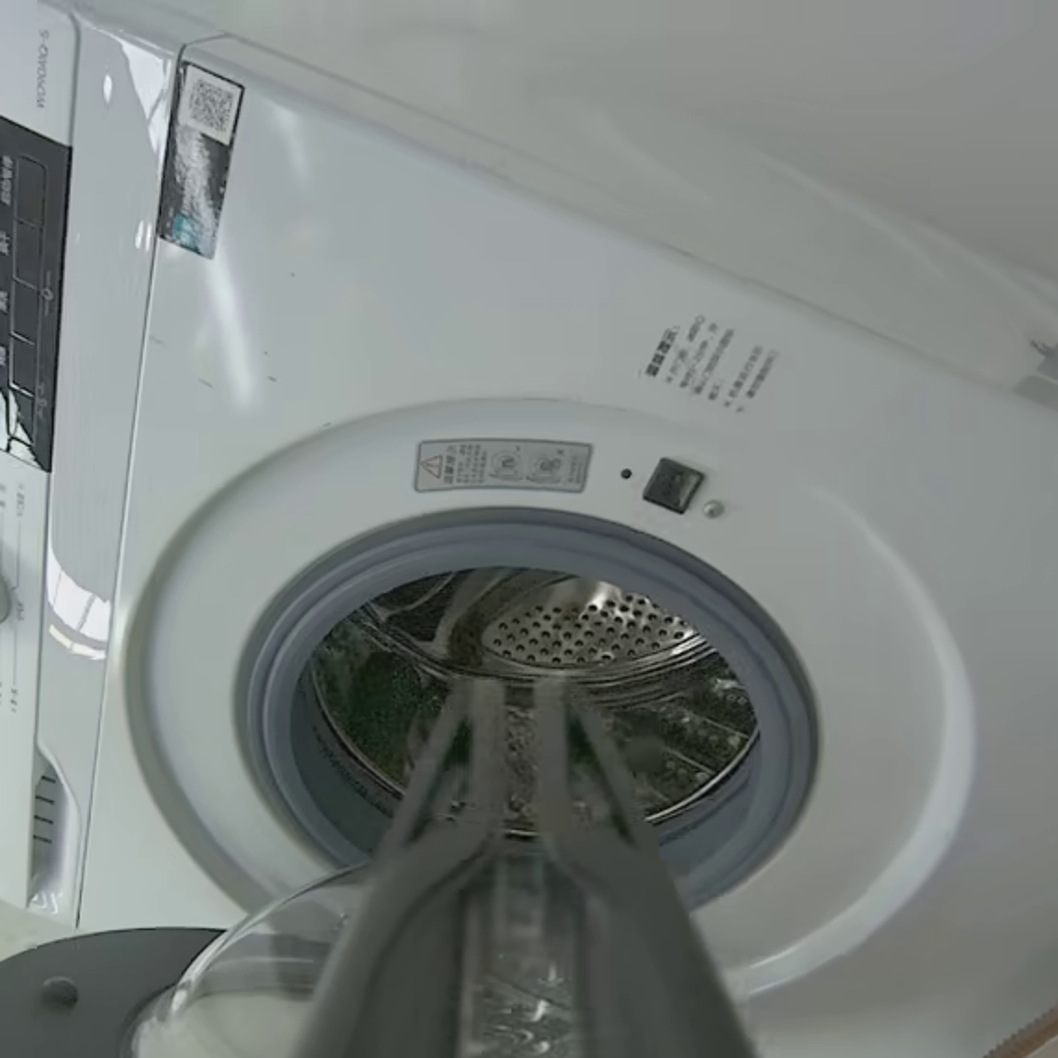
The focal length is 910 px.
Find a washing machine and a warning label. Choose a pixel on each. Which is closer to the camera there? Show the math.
Washing machine: pixel (432, 382), depth ≈ 38.9 cm
Warning label: pixel (458, 466), depth ≈ 43.5 cm
Comparison: 38.9 < 43.5
Answer: washing machine
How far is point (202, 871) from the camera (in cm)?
62.5
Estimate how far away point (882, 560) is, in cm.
43.8
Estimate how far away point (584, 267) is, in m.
0.35
